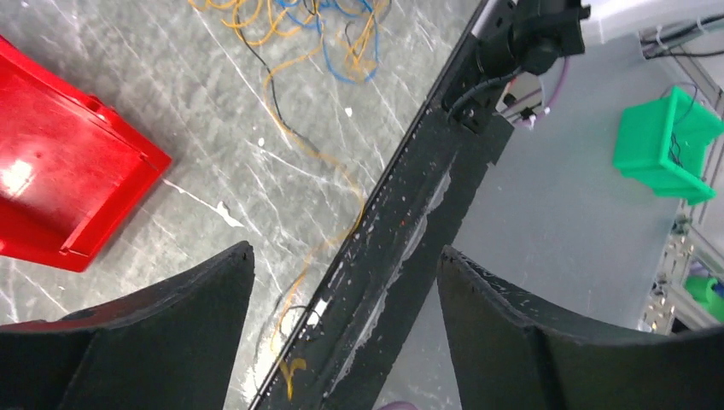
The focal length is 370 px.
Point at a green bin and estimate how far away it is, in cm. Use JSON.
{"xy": [667, 117], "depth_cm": 52.2}
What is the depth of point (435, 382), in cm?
45.0
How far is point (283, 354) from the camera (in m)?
0.387
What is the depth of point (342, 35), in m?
0.427
